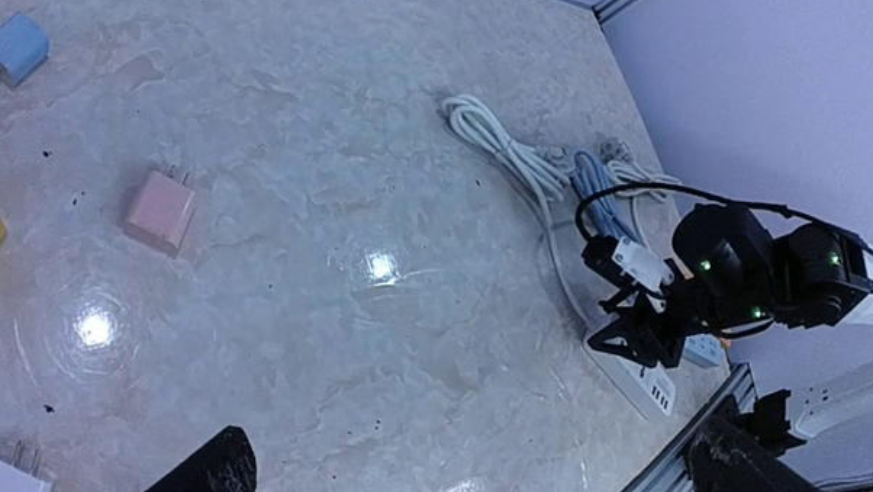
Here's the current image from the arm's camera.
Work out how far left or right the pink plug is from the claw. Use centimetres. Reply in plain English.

About 20.2 cm left.

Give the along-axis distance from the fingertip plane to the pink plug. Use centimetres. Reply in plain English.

20.2 cm more.

